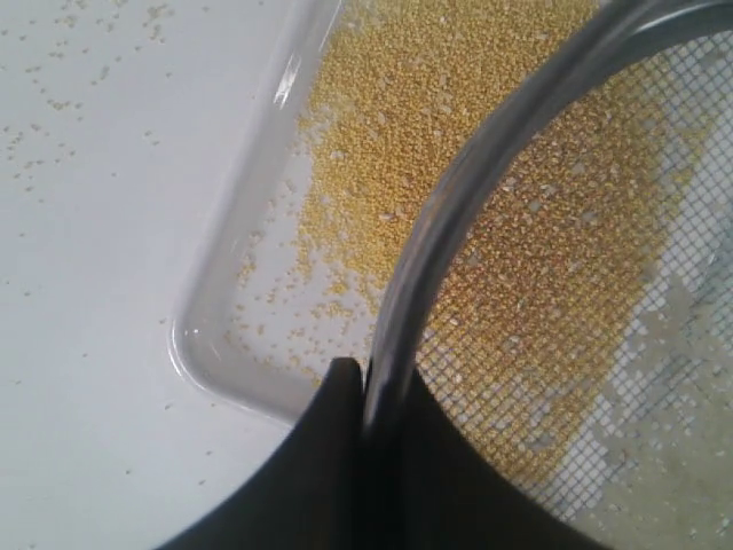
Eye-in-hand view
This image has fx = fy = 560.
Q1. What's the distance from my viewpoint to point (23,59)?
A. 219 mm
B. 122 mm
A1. A. 219 mm

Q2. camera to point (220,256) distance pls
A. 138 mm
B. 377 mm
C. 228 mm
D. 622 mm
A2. C. 228 mm

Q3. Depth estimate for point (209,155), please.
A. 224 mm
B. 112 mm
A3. A. 224 mm

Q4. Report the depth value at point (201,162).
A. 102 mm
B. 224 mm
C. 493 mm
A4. B. 224 mm

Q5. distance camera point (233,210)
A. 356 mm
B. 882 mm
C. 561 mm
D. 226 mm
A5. D. 226 mm

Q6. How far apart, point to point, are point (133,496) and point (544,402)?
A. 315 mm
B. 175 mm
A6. B. 175 mm

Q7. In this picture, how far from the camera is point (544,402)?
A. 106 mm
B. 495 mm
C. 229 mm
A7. C. 229 mm

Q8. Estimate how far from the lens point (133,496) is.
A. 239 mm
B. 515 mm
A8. A. 239 mm

